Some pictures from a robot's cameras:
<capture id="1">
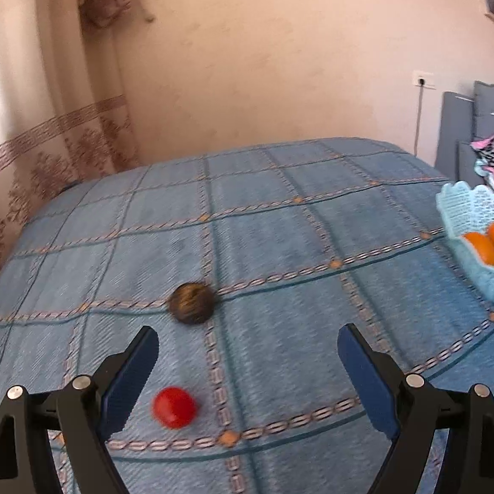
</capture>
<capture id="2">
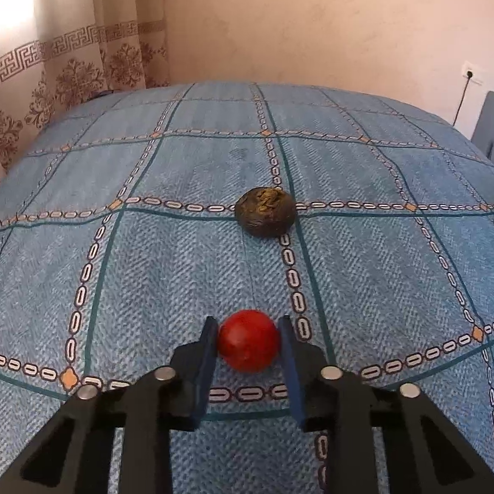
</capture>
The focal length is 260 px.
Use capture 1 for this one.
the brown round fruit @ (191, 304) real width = 3.7 centimetres.
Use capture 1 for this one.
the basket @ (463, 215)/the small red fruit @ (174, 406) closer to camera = The small red fruit.
